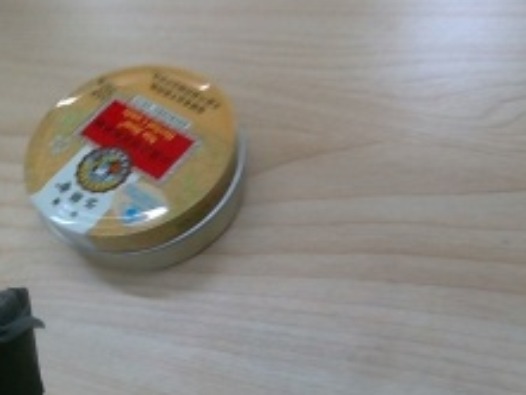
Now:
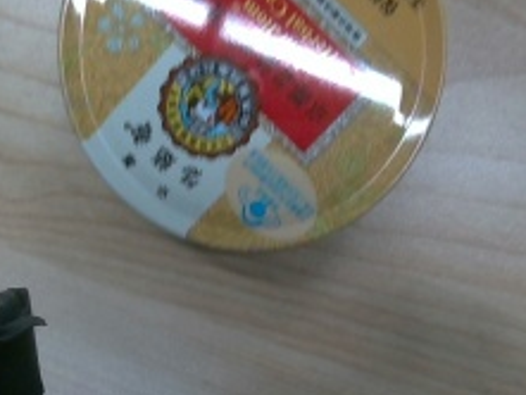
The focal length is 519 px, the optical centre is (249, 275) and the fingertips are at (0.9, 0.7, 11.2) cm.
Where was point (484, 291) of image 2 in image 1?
[329, 281]
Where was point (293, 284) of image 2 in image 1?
[181, 297]
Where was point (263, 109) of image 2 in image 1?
[134, 164]
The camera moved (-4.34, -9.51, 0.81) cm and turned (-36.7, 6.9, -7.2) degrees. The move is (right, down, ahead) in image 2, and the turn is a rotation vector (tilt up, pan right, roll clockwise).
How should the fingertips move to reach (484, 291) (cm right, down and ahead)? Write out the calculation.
In image 1: (329, 281)
Lens distortion: small
With the camera's turn undone = (329, 281) rotated by (36.7, -6.9, 7.2) degrees = (298, -90)
Parallax in y = -90 - 291 = -381 px
Pixels from centre = -90 - 275 = -365 px
Depth = (focal length · move down - pixels from centre · move ahead) / parallax = (519 · (-9.51) - (-365) · 0.81) / (-381) = (-4935.69 - (-295.65)) / (-381) = -4640.04 / (-381) = 12.2 cm
Right of the camera = (x - centre x) · depth / focal length = (484 - 249) · 12.2 / 519 = 5.5 cm
Down from the camera = (y - centre y) · depth / focal length = (291 - 275) · 12.2 / 519 = 0.4 cm
From the fingertips = (right, down, depth) - fingertips = (5.5, 0.4, 12.2) - (0.9, 0.7, 11.2) = (4.6, -0.3, 1.0) cm
Between the fingers? maybe
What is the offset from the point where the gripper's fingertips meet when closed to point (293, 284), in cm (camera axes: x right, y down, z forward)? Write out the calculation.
In image 1: (181, 297)
Lens distortion: small
With the camera's turn undone = (181, 297) rotated by (36.7, -6.9, 7.2) degrees = (114, -100)
Parallax in y = -100 - 284 = -384 px
Pixels from centre = -100 - 275 = -375 px
Depth = (focal length · move down - pixels from centre · move ahead) / parallax = (519 · (-9.51) - (-375) · 0.81) / (-384) = (-4935.69 - (-303.75)) / (-384) = -4631.94 / (-384) = 12.1 cm
Right of the camera = (x - centre x) · depth / focal length = (293 - 249) · 12.1 / 519 = 1.0 cm
Down from the camera = (y - centre y) · depth / focal length = (284 - 275) · 12.1 / 519 = 0.2 cm
From the fingertips = (right, down, depth) - fingertips = (1.0, 0.2, 12.1) - (0.9, 0.7, 11.2) = (0.1, -0.5, 0.9) cm
Between the fingers? maybe
